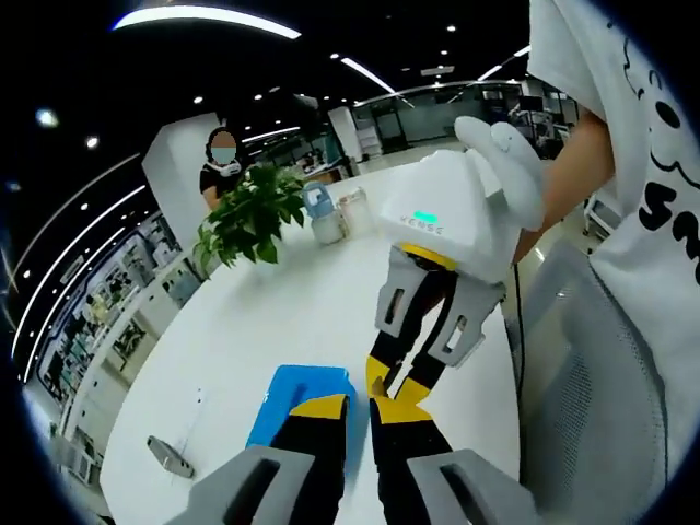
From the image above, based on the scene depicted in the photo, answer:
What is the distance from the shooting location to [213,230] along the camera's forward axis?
1.782 ft

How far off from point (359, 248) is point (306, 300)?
21.5cm

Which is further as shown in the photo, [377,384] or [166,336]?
[166,336]

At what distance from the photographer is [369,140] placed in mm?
4838

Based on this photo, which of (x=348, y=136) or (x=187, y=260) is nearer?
(x=187, y=260)

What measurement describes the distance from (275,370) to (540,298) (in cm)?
46.1

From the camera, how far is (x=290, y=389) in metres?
0.326

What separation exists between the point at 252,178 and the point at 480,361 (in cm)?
67.8

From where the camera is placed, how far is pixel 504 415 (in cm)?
21.1

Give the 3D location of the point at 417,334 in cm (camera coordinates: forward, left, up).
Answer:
(18.0, -4.4, -4.2)

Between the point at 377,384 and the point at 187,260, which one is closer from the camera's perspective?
the point at 377,384

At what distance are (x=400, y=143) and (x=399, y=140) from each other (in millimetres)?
89

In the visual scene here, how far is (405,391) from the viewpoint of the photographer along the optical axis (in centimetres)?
15.8

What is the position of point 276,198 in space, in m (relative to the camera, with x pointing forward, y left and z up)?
(0.566, 0.235, 0.225)

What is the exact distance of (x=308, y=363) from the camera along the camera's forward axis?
1.260 feet

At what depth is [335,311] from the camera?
18.60 inches

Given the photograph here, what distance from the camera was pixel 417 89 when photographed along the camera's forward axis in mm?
3874

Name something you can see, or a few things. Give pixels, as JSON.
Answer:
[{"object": "container", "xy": [301, 399]}]
